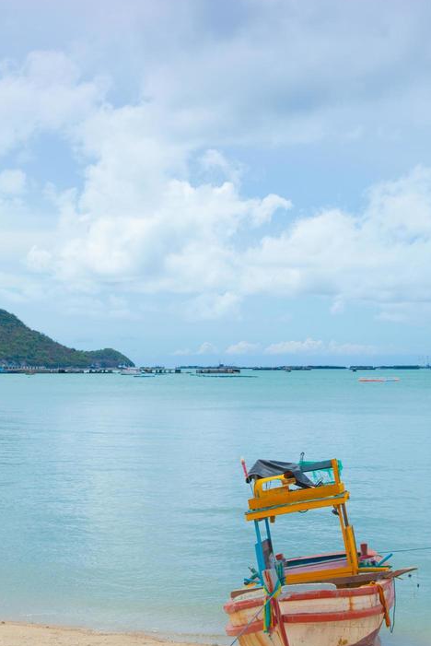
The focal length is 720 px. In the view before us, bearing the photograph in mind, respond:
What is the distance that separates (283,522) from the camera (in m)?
26.8

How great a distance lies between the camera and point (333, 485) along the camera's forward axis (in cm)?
1263

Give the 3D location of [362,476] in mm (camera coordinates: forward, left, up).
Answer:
(37626, -7633, -8024)

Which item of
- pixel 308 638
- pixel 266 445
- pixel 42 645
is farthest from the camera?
pixel 266 445

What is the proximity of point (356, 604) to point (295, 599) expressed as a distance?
141cm

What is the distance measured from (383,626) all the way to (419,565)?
21.9ft

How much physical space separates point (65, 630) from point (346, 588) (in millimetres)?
6345

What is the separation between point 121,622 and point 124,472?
22.7 metres

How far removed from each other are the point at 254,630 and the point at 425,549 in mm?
12998

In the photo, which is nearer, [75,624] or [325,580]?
[325,580]

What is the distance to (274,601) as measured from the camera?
11214 mm

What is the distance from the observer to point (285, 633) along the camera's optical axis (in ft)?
37.0

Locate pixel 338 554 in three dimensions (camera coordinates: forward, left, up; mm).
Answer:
(16212, -2746, -5172)

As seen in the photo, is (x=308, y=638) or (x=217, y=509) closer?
(x=308, y=638)

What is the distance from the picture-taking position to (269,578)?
38.4 ft

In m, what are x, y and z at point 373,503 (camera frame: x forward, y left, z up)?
(30.60, -6.67, -7.65)

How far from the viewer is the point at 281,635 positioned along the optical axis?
11.3 m

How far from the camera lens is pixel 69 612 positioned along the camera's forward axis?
17077mm

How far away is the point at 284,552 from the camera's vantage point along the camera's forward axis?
22.6m

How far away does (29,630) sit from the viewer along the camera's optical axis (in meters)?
15.3

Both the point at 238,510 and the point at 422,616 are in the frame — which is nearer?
the point at 422,616

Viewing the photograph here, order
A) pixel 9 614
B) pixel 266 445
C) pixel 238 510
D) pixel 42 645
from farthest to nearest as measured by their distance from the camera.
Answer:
pixel 266 445, pixel 238 510, pixel 9 614, pixel 42 645

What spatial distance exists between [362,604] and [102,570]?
10454 millimetres
